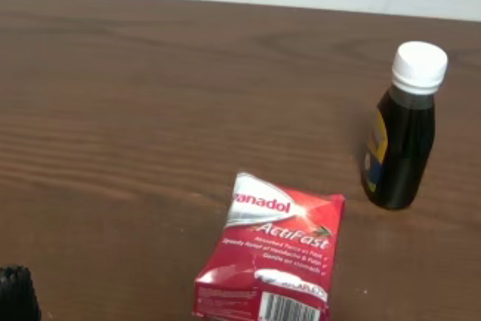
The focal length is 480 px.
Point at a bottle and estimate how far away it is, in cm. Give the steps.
Pixel: (404, 119)
Endpoints: (375, 117), (433, 132)
Apparent size = sqrt((433 - 375)^2 + (132 - 117)^2) = 60 px
Actual size: about 3.6 cm
Depth = focal length * actual size / apparent size = 480 * 3.6 / 60 = 28.8 cm
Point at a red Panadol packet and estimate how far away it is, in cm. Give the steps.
Pixel: (264, 281)
Endpoints: (218, 244), (331, 271)
Apparent size = sqrt((331 - 218)^2 + (271 - 244)^2) = 116 px
Actual size: about 6.1 cm
Depth = focal length * actual size / apparent size = 480 * 6.1 / 116 = 25.2 cm
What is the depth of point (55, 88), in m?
0.437
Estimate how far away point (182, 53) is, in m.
0.495
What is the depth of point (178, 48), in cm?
50.3
